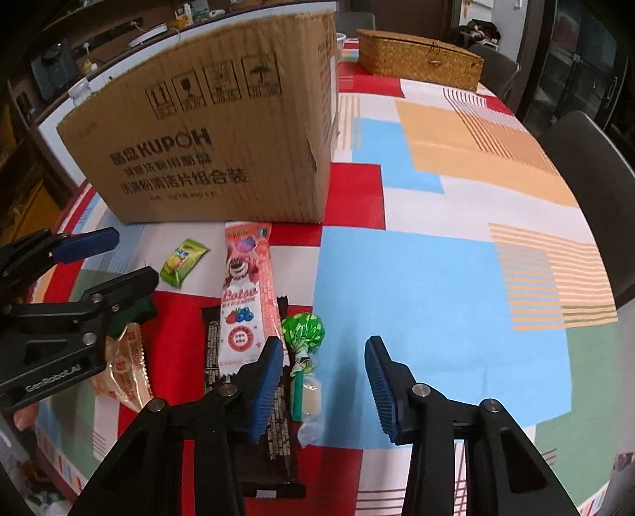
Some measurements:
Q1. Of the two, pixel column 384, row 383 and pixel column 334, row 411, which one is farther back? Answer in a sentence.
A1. Seen from the camera, of pixel column 384, row 383 and pixel column 334, row 411 the further one is pixel column 334, row 411.

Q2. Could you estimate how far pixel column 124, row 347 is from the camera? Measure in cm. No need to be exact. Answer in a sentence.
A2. Pixel column 124, row 347 lies at roughly 13 cm from the camera.

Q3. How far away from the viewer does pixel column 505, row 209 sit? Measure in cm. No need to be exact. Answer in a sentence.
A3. In this image, the depth of pixel column 505, row 209 is roughly 20 cm.

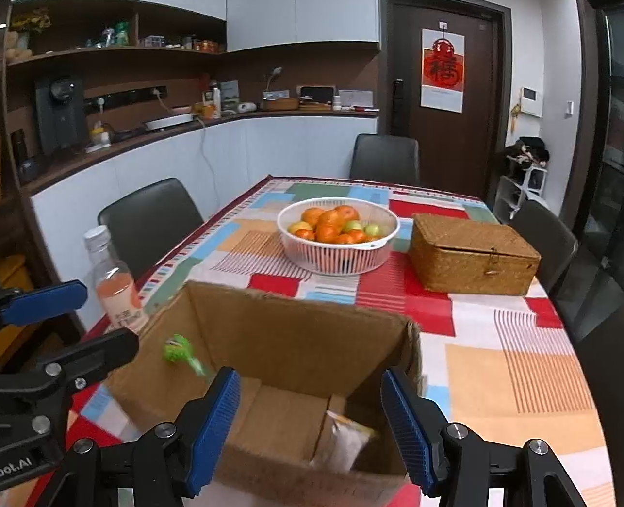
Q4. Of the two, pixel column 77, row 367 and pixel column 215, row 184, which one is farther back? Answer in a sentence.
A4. Seen from the camera, of pixel column 77, row 367 and pixel column 215, row 184 the further one is pixel column 215, row 184.

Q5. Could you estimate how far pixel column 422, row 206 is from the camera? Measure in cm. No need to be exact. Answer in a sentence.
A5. Pixel column 422, row 206 lies at roughly 92 cm from the camera.

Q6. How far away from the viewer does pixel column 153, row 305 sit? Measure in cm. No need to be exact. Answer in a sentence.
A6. In this image, the depth of pixel column 153, row 305 is roughly 49 cm.

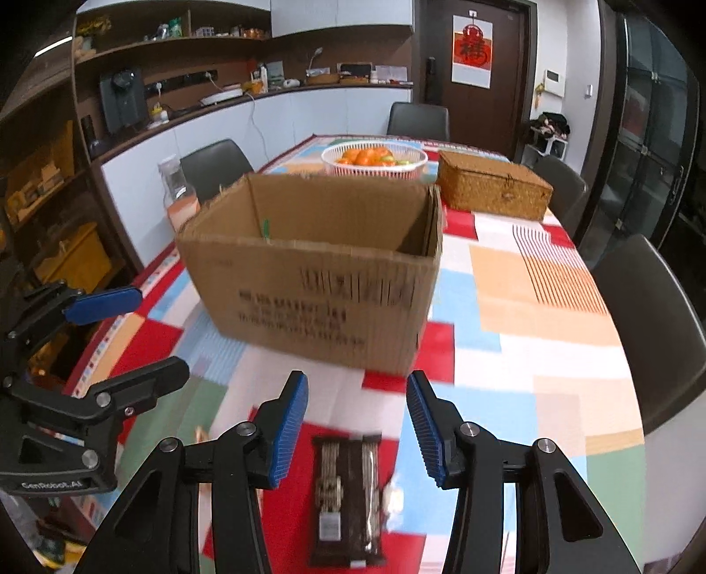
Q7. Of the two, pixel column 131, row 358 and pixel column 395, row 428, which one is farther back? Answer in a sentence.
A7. Seen from the camera, of pixel column 131, row 358 and pixel column 395, row 428 the further one is pixel column 131, row 358.

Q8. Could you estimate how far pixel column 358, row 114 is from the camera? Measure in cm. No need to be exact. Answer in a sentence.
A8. Pixel column 358, row 114 lies at roughly 162 cm from the camera.

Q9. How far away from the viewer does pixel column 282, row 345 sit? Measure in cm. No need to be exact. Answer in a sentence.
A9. In this image, the depth of pixel column 282, row 345 is roughly 28 cm.

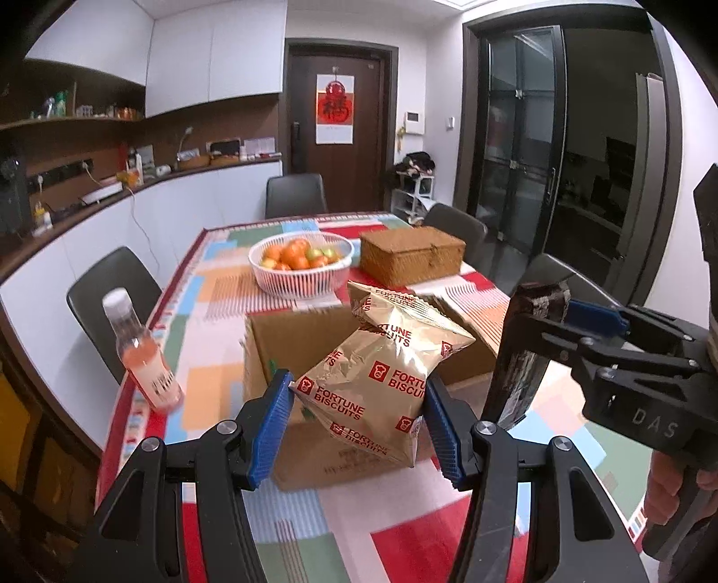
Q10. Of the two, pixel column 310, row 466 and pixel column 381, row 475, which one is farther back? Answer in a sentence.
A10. Seen from the camera, of pixel column 310, row 466 and pixel column 381, row 475 the further one is pixel column 381, row 475.

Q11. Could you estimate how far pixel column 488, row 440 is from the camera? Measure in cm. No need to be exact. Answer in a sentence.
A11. Pixel column 488, row 440 lies at roughly 7 cm from the camera.

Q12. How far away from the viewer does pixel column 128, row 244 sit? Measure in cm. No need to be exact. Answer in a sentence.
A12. In this image, the depth of pixel column 128, row 244 is roughly 105 cm.

